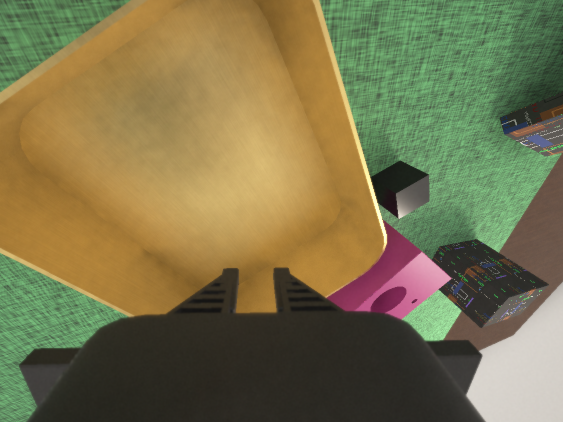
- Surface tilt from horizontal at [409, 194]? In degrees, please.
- 0°
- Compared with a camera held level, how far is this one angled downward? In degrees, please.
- 50°
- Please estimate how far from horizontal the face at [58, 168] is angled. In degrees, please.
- 0°
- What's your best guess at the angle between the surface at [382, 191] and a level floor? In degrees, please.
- 90°
